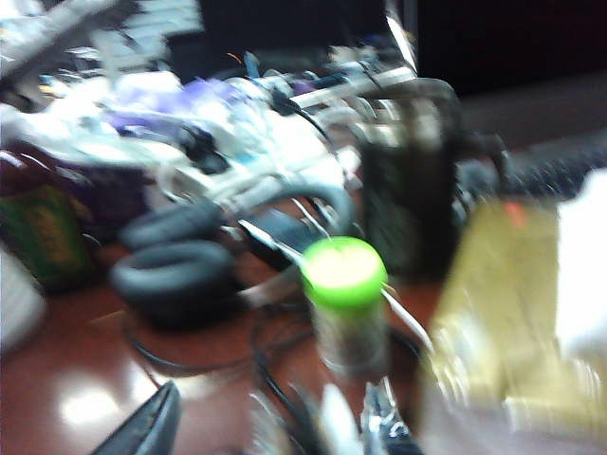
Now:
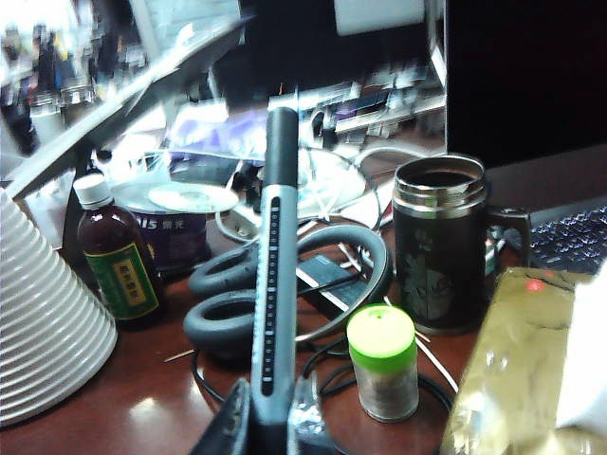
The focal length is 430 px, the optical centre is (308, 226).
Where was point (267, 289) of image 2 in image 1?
moved
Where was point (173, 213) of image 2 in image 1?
[104, 162]
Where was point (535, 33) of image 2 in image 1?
out of view
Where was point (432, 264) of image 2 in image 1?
[399, 197]
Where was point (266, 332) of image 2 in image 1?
moved
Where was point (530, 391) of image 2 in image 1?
[520, 304]
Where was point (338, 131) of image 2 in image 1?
[295, 99]
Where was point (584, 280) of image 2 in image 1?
[565, 200]
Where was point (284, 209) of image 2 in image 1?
moved
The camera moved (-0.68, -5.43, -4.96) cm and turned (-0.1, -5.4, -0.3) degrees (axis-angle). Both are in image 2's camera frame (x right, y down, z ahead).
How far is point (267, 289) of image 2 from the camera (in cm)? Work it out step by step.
Same point in image 1: it moved, so can't triangulate
Depth ≈ 9.6 cm
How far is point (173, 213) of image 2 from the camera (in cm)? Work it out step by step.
Same point in image 1: (104, 162)
Lens distortion: small
Corrected for the turn = (104, 162) rotated by (0.1, 5.4, 0.3) degrees = (152, 163)
Parallax in y = 163 - 213 = -50 px
Pixels from centre = 163 - 226 = -63 px
Depth = (focal length · move down - pixels from centre · move ahead) / parallax = (430 · (-5.43) - (-63) · (-4.96)) / (-50) = (-2334.9 - 312.48) / (-50) = -2647.38 / (-50) = 52.9 cm
